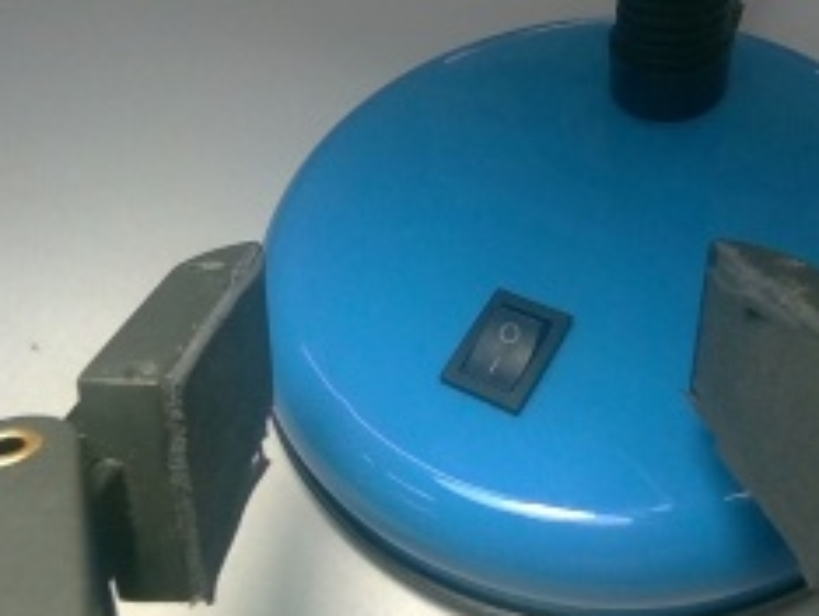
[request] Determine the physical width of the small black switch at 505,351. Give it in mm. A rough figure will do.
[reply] 14 mm
